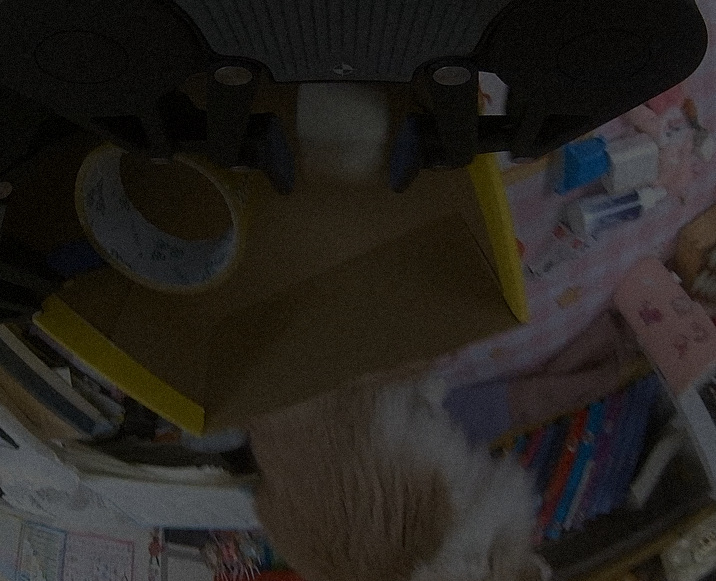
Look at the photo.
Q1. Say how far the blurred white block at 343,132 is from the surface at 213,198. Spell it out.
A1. ten centimetres

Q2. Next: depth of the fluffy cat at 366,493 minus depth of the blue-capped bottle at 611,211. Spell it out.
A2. four centimetres

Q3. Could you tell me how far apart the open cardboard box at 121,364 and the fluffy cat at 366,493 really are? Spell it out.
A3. twenty-four centimetres

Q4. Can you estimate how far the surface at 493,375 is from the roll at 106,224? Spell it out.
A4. forty-six centimetres

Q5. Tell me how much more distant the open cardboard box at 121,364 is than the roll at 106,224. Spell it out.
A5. four centimetres

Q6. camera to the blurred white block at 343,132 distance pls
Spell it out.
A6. twenty-three centimetres

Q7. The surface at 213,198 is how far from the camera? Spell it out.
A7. twenty-five centimetres

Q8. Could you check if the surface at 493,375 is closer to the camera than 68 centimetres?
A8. yes

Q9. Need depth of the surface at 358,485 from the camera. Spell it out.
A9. thirty-one centimetres

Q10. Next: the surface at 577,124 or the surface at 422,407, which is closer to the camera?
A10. the surface at 577,124

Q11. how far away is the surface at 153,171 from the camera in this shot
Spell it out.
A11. twenty-two centimetres

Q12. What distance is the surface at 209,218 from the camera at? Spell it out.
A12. twenty-six centimetres

